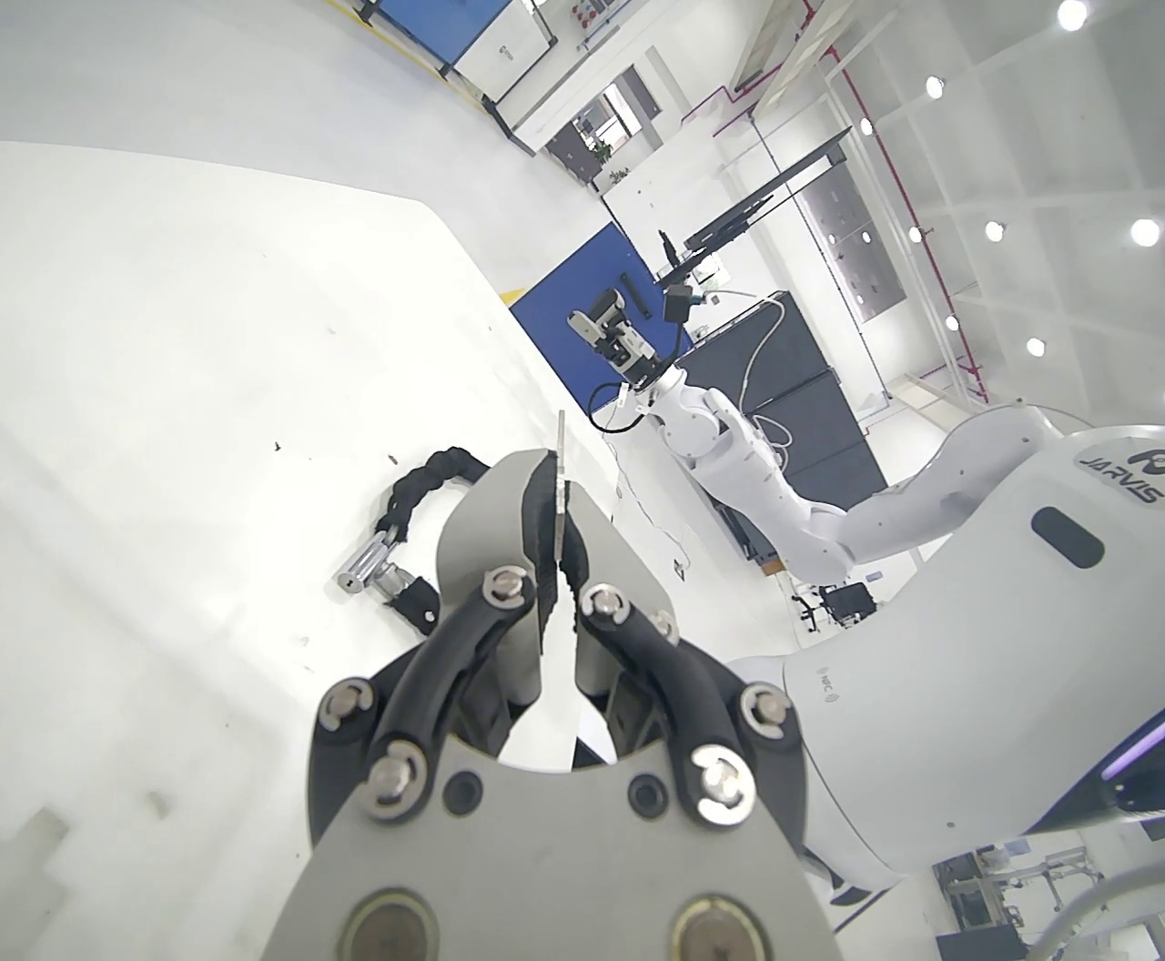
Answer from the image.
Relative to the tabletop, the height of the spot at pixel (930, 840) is 22.2 centimetres.
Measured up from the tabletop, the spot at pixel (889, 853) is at 18.7 centimetres.
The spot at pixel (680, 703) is 22.6 centimetres above the tabletop.
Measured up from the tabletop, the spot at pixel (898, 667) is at 26.1 centimetres.
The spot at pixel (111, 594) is 0.0 centimetres above the tabletop.
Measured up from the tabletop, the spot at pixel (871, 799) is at 19.4 centimetres.
